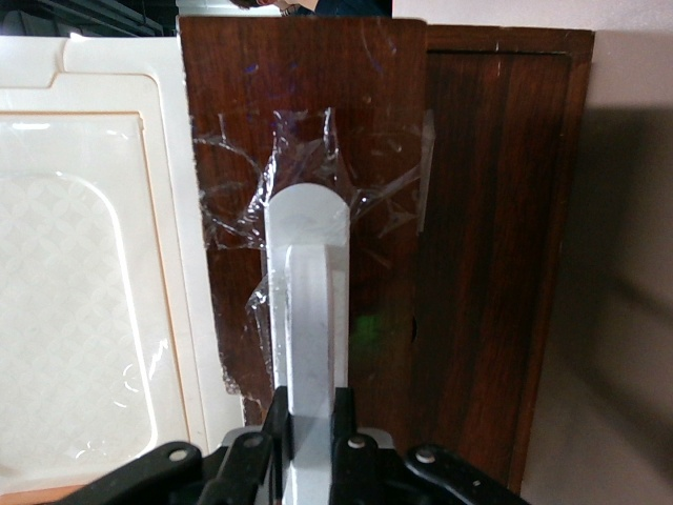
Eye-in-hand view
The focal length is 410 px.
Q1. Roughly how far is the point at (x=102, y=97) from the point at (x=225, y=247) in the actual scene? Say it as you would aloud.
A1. One hundred thirty-two millimetres

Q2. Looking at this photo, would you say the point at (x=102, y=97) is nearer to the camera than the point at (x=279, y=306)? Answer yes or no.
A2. No

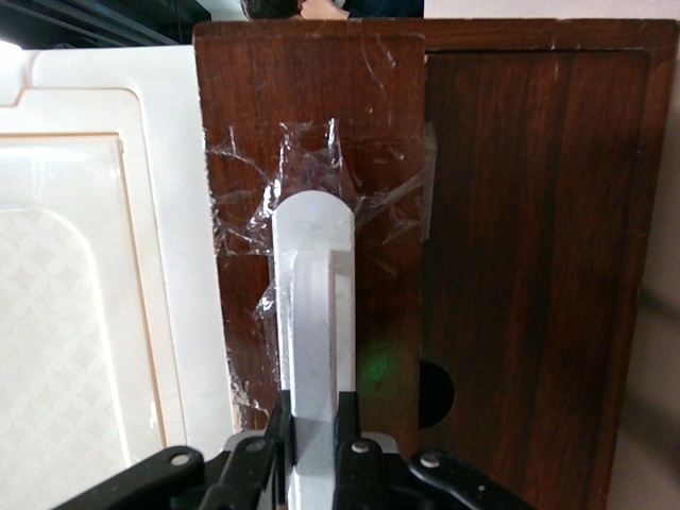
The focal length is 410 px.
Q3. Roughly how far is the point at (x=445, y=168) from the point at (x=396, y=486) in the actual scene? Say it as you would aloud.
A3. One hundred thirty-five millimetres

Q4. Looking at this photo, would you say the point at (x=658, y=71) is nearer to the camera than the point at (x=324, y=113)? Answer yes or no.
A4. No

